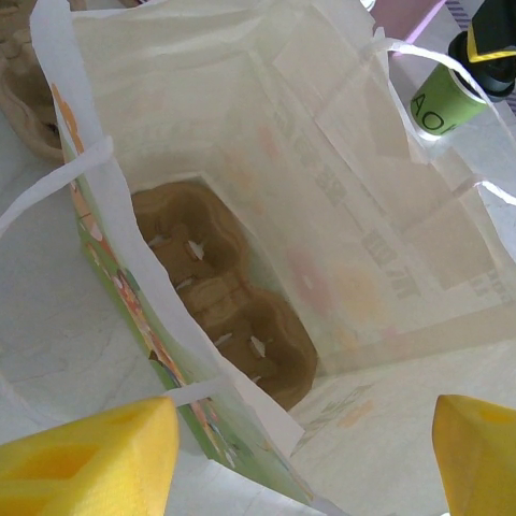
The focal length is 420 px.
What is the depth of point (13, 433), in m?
0.303
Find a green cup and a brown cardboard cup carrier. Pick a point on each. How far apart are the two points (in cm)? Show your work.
Green cup: at (442, 102), depth ≈ 49.4 cm
Brown cardboard cup carrier: at (223, 290), depth ≈ 34.8 cm
Difference across the image ≈ 31.2 cm
Depth difference = 49.4 - 34.8 = 14.6 cm
Straight-line distance = sqrt(difference across the image^2 + depth difference^2) = sqrt(31.2^2 + 14.6^2) = 34.4 cm
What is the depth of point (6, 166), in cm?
35.5
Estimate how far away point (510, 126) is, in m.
0.636
